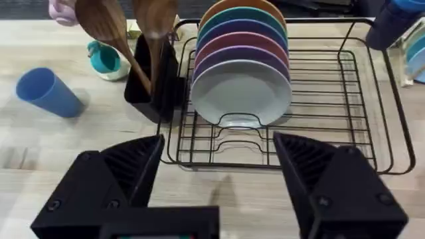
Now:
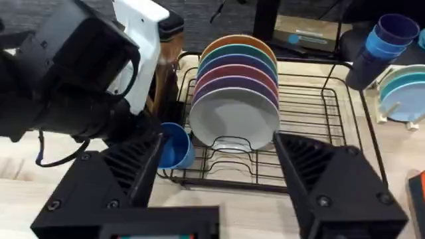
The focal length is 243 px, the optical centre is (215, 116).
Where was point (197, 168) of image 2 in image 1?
[204, 148]
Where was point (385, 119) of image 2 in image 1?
[411, 82]
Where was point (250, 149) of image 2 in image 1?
[259, 125]
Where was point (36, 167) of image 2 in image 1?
[40, 155]
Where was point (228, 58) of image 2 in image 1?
[230, 24]
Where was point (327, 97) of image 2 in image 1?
[344, 60]
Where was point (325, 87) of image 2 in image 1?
[342, 49]
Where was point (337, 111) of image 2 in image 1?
[356, 76]
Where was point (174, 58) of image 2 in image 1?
[168, 30]
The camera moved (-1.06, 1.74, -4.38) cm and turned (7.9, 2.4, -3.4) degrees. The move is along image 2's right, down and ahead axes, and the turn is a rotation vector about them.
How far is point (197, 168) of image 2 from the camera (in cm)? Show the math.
Same point in image 1: (204, 148)
Lens distortion: small
With the camera's turn undone = (204, 148) rotated by (-7.9, -2.4, 3.4) degrees = (190, 182)
Parallax in y = 182 - 168 = 14 px
Pixels from centre = 182 - 116 = 66 px
Depth = (focal length * move down - pixels from centre * move ahead) / parallax = (243 * 1.74 - 66 * (-4.38)) / 14 = (422.82 - (-289.08)) / 14 = 711.9 / 14 = 50.9 cm
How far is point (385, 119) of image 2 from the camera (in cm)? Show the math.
Same point in image 1: (411, 82)
Lens distortion: small
With the camera's turn undone = (411, 82) rotated by (-7.9, -2.4, 3.4) degrees = (394, 127)
Parallax in x = 394 - 385 = 9 px, too small to triangulate
Depth by eye ~ 56.1 cm
